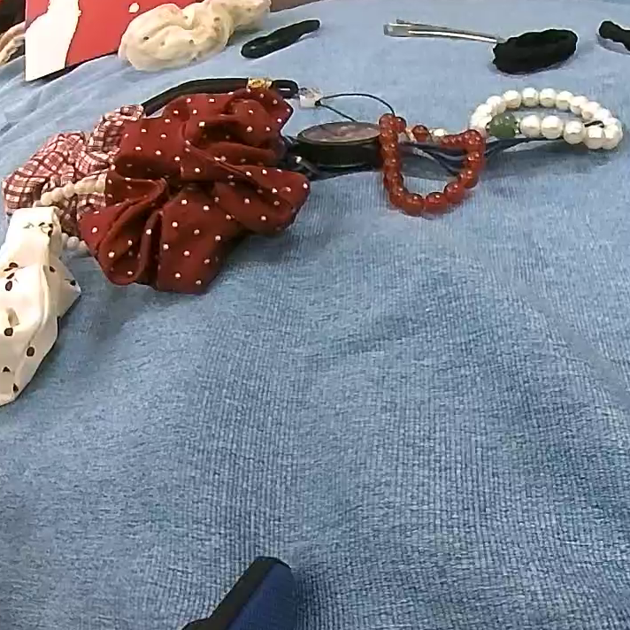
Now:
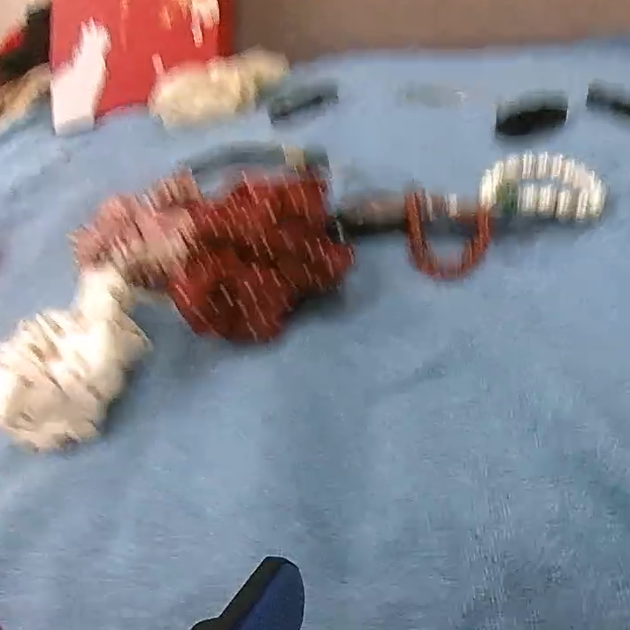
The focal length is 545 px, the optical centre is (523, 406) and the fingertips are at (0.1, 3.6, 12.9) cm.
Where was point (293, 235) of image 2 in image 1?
[236, 162]
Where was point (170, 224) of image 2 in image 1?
[106, 157]
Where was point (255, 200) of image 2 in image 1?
[194, 120]
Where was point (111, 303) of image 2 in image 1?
[44, 247]
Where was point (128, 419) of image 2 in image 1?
[45, 382]
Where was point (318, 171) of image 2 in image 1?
[279, 95]
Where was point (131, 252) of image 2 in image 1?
[61, 192]
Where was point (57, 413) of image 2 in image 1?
out of view
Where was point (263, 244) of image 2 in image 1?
[196, 169]
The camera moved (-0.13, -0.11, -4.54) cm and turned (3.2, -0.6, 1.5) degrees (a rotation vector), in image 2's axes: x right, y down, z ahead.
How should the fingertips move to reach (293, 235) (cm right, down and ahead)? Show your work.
Same point in image 1: (236, 162)
Lens distortion: too large to triangulate
Estimated depth ≈ 19.2 cm
Right of the camera ≈ -9.0 cm
Down from the camera ≈ -6.7 cm
From the fingertips = (right, down, depth) - fingertips = (-9.0, -6.7, 19.2) - (0.1, 3.6, 12.9) = (-9.1, -10.3, 6.3) cm
Between the fingers? no
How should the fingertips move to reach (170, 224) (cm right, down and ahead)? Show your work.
Same point in image 1: (106, 157)
Lens distortion: too large to triangulate
Estimated depth ≈ 22.2 cm
Right of the camera ≈ -17.9 cm
Down from the camera ≈ -9.2 cm
From the fingertips = (right, down, depth) - fingertips = (-17.9, -9.2, 22.2) - (0.1, 3.6, 12.9) = (-18.0, -12.8, 9.3) cm
Between the fingers? no
